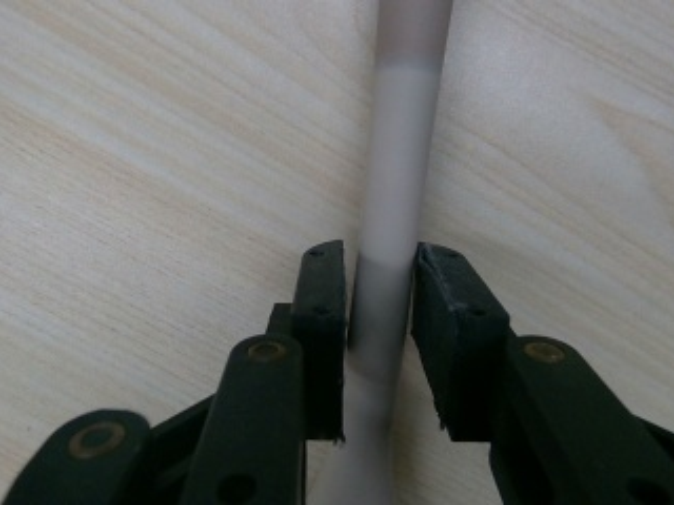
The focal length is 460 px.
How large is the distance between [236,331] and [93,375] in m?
0.040

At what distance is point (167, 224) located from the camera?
117 millimetres

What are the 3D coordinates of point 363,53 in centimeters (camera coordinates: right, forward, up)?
(0.7, 11.2, 4.9)

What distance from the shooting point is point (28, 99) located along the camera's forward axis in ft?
0.378

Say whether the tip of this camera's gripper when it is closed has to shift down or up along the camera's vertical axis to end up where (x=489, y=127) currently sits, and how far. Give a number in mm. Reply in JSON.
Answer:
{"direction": "up", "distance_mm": 38}

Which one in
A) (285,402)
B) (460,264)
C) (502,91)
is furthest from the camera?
(502,91)

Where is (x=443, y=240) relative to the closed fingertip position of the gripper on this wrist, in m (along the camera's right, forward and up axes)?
(0.017, 0.003, 0.009)

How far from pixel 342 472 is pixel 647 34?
126 mm

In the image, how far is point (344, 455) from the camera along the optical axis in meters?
0.097

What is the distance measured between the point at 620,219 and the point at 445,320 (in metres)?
0.069

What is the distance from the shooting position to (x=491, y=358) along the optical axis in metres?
0.072

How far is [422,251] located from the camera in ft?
0.303

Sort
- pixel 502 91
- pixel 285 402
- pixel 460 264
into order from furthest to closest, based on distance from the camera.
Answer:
pixel 502 91
pixel 460 264
pixel 285 402

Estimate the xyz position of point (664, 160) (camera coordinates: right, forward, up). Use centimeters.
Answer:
(8.2, 11.3, 2.3)

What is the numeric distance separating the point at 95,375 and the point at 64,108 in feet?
0.227

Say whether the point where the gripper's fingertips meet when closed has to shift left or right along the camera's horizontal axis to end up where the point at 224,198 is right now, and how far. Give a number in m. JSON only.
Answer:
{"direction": "left", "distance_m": 0.038}

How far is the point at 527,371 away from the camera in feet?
0.213

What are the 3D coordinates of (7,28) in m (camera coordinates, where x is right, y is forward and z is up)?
(-0.082, 0.114, 0.056)

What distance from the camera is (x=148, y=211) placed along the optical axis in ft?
0.382

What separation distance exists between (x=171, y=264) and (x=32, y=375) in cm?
4.8

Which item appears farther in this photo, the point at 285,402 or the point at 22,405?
the point at 22,405

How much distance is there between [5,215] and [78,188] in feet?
0.068

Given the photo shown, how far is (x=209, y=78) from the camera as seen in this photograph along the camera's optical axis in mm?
114

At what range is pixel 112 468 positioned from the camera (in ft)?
0.165

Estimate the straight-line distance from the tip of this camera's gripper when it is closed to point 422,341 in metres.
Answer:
0.026

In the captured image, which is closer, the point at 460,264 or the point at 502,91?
the point at 460,264

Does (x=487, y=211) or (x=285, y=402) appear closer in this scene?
(x=285, y=402)
